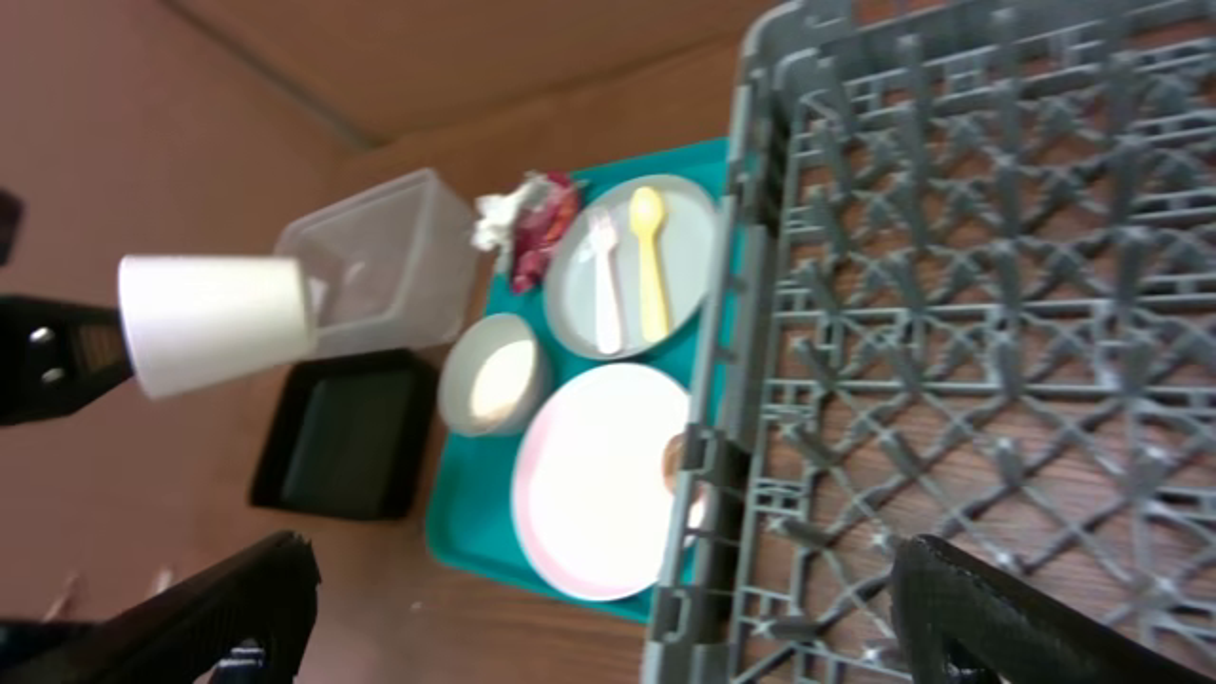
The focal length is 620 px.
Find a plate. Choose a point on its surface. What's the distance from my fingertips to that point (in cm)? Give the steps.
Where the fingertips would meet: pixel (601, 565), depth ≈ 9.5 cm
Plate: pixel (593, 496), depth ≈ 51.0 cm
Ahead = object depth - fingertip depth = 51.0 - 9.5 = 41.5 cm
Right of the fingertips ≈ -0.7 cm
Down from the fingertips ≈ 9.6 cm
Total distance = √(ahead² + right² + down²) = √(41.5² + (-0.7)² + 9.6²) = 42.6 cm
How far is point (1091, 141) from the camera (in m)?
0.38
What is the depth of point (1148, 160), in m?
0.36
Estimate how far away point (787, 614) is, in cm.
38.3
